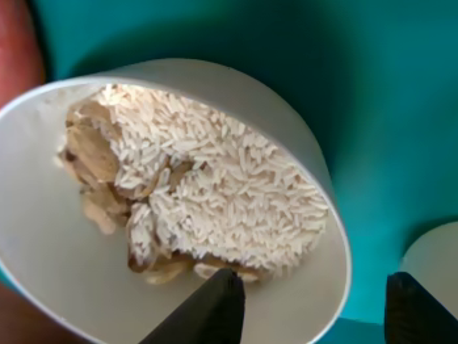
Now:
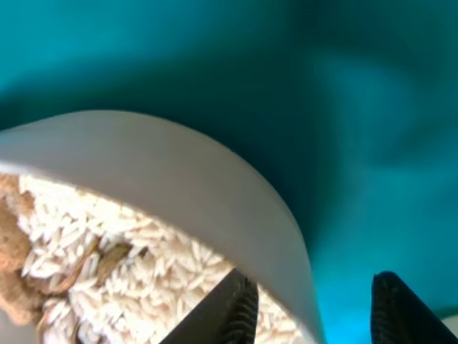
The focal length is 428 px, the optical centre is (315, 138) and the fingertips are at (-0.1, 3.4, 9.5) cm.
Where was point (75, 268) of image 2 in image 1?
[153, 179]
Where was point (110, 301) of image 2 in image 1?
[180, 204]
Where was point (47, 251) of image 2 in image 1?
[132, 167]
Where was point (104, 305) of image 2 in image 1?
[175, 207]
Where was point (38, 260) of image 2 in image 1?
[125, 175]
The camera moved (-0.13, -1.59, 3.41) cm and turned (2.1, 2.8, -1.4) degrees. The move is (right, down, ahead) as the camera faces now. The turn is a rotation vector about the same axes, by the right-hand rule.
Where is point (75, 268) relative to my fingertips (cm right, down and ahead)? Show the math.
Same point in image 1: (153, 179)
Lens distortion: small
With the camera's turn undone = (153, 179) rotated by (-2.1, -2.8, 1.4) degrees = (127, 192)
Shift in y = 192 - 268 = -76 px
Pixels from centre = 192 - 138 = 54 px
Depth = (focal length * move down - pixels from centre * move ahead) / shift = (428 * (-1.59) - 54 * 3.41) / (-76) = (-680.52 - 184.14) / (-76) = -864.66 / (-76) = 11.4 cm
Right of the camera = (x - centre x) * depth / focal length = (75 - 315) * 11.4 / 428 = -6.4 cm
Down from the camera = (y - centre y) * depth / focal length = (268 - 138) * 11.4 / 428 = 3.5 cm
Offset = (right, down, depth) - fingertips = (-6.4, 3.5, 11.4) - (-0.1, 3.4, 9.5) = (-6.3, 0.1, 1.9) cm
Would the fingertips close on that exact spot? no
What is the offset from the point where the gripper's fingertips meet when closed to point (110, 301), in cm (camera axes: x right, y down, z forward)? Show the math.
Same point in image 1: (180, 204)
Lens distortion: small
With the camera's turn undone = (180, 204) rotated by (-2.1, -2.8, 1.4) degrees = (154, 218)
Shift in y = 218 - 301 = -83 px
Pixels from centre = 218 - 138 = 80 px
Depth = (focal length * move down - pixels from centre * move ahead) / shift = (428 * (-1.59) - 80 * 3.41) / (-83) = (-680.52 - 272.8) / (-83) = -953.32 / (-83) = 11.5 cm
Right of the camera = (x - centre x) * depth / focal length = (110 - 315) * 11.5 / 428 = -5.5 cm
Down from the camera = (y - centre y) * depth / focal length = (301 - 138) * 11.5 / 428 = 4.4 cm
Offset = (right, down, depth) - fingertips = (-5.5, 4.4, 11.5) - (-0.1, 3.4, 9.5) = (-5.4, 1.0, 2.0) cm
Would the fingertips close on that exact spot? no
